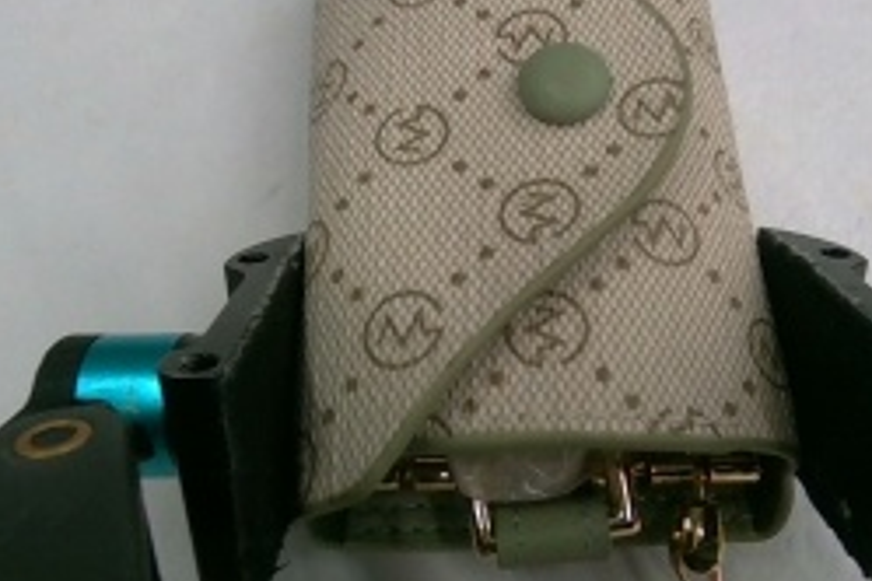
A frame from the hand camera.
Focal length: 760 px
how far away is the green snap button @ (565, 82) from the beige key pouch @ (523, 239)
I need it in centimetres. About 1.9 centimetres.
How much is the width of the green snap button @ (565, 82), in centimetres? About 1.1 centimetres.
